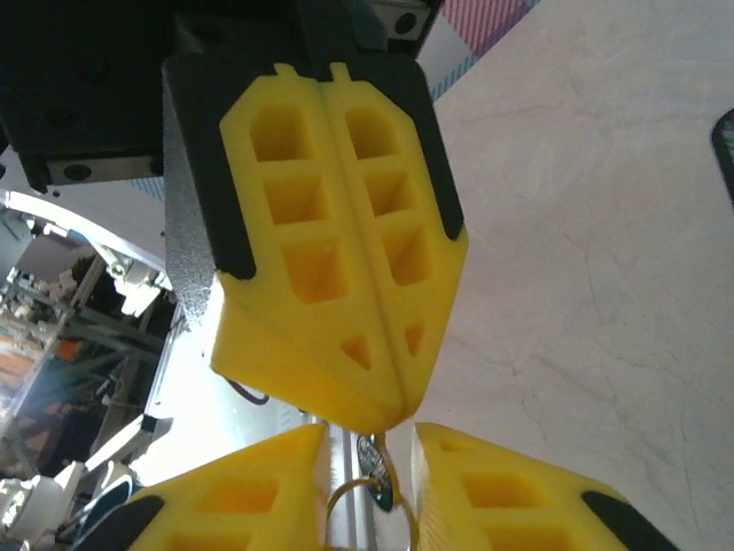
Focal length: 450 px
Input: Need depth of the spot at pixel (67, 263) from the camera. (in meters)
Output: 3.227 meters
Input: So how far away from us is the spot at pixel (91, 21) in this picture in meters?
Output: 0.076 meters
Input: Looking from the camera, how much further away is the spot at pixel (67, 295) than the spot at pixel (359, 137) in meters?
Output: 3.131 meters
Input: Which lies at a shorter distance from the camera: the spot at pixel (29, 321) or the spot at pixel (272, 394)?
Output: the spot at pixel (272, 394)
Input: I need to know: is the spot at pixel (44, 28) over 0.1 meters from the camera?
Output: nope
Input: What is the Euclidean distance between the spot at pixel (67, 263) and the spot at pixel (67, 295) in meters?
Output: 0.232 meters
